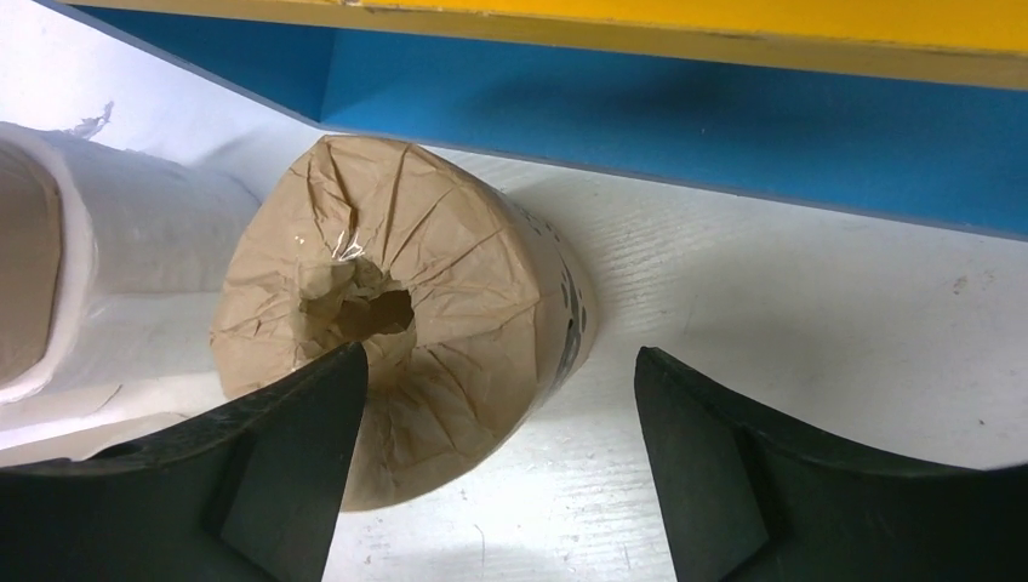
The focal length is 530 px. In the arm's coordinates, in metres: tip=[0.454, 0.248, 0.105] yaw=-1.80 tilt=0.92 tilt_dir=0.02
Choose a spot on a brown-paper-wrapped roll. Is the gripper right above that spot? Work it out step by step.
Brown-paper-wrapped roll: at (390, 260)
Going straight down, the gripper lands at: (499, 354)
Gap right in the picture ≈ -0.026 m
Gap up in the picture ≈ 0.027 m
Picture right, in the arm's axes = (cos(yaw), sin(yaw)) = (cos(-1.80), sin(-1.80)) = (-0.227, -0.974)
Picture up, in the arm's axes = (-sin(yaw), cos(yaw)) = (0.974, -0.227)
Move = gap right · picture right + gap up · picture up = -0.026 · (-0.227, -0.974) + 0.027 · (0.974, -0.227) = (0.032, 0.019) m
Goal = tip + move = (0.454, 0.248) + (0.032, 0.019) = (0.486, 0.267) m
Length of the move = √(0.032² + 0.019²) = 0.037 m
Lined up (within 0.02 m)? 0.037 ≥ 0.02, so no
